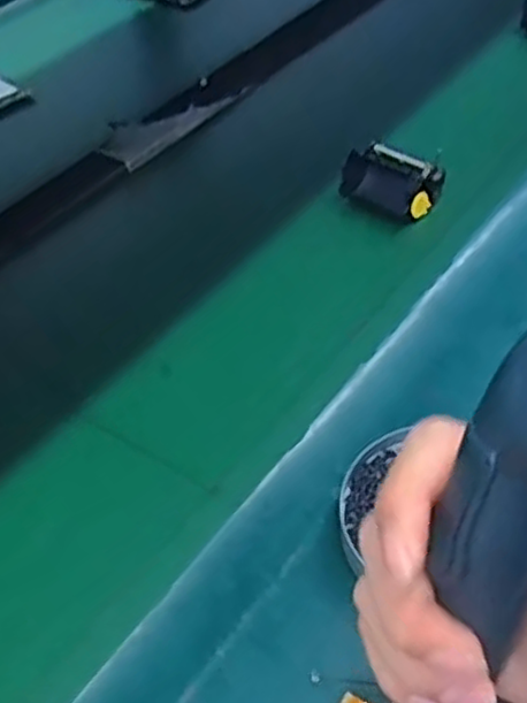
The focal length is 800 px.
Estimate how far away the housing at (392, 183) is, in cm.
64.4
